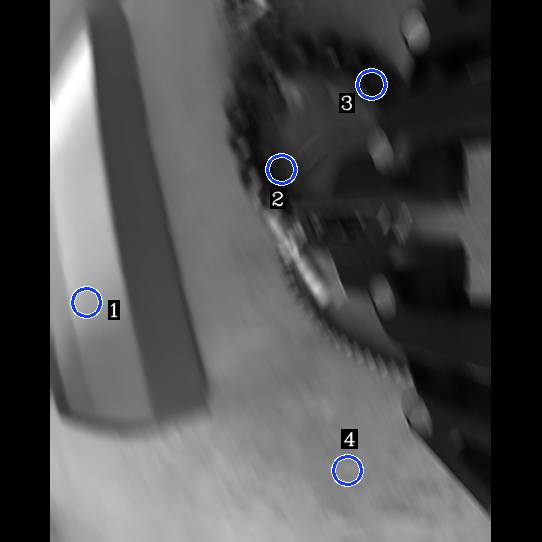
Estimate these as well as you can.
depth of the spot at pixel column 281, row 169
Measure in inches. approx. 6.4 inches
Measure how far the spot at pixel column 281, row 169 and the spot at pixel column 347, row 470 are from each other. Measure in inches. approx. 5.3 inches
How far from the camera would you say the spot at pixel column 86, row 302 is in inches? approx. 12.0 inches
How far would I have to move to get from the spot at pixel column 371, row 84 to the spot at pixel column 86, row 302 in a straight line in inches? approx. 11.1 inches
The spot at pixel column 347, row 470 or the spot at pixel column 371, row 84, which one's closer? the spot at pixel column 371, row 84
